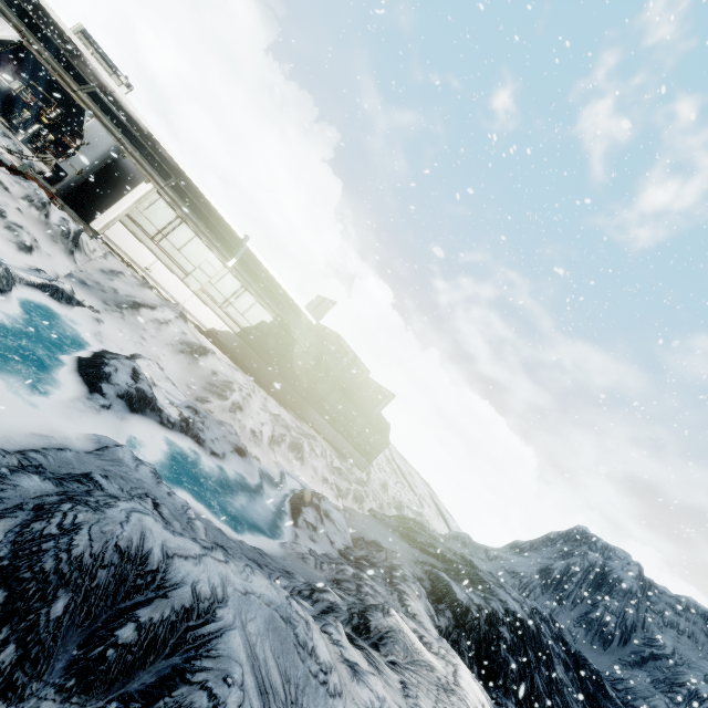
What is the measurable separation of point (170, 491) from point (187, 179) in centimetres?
1553

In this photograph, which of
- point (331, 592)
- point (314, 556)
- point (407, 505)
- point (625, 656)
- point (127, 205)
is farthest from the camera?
point (407, 505)

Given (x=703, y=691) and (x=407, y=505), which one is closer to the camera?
(x=703, y=691)

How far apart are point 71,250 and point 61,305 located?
3194 mm

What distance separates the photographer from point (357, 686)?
2957 millimetres

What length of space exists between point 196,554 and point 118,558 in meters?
0.55

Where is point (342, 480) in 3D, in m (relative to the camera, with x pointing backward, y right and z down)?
(-17.06, -0.56, 6.11)

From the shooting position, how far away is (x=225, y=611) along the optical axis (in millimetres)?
2293

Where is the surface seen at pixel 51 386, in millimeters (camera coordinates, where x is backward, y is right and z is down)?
(-5727, -4894, 528)

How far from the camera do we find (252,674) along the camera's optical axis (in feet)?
6.81

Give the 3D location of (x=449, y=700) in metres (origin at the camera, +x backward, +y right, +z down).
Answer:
(-3.96, 1.07, 3.88)

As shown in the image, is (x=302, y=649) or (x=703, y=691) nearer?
(x=302, y=649)

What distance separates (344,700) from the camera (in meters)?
2.55

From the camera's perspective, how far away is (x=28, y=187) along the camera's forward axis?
31.2ft

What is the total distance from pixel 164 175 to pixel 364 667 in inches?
831

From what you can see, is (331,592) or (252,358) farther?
(252,358)

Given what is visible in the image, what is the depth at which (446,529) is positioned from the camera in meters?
43.6

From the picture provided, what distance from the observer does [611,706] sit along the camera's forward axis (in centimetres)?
1602

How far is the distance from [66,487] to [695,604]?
38.9m

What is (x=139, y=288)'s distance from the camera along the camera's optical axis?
39.4ft

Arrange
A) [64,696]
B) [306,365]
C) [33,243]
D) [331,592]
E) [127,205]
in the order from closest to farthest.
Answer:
[64,696] < [331,592] < [33,243] < [127,205] < [306,365]

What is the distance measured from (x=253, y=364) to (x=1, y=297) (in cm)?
1098

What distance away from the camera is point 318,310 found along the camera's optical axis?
25.2m
